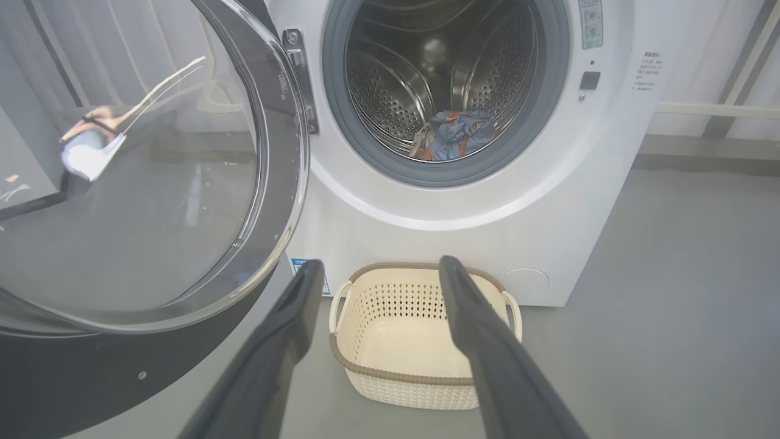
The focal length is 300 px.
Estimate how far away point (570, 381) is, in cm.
49.5
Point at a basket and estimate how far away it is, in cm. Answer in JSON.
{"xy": [397, 298], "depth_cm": 59.2}
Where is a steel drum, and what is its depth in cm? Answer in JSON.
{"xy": [390, 78], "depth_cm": 68.4}
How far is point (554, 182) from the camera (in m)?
0.450
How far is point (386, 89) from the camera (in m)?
0.690
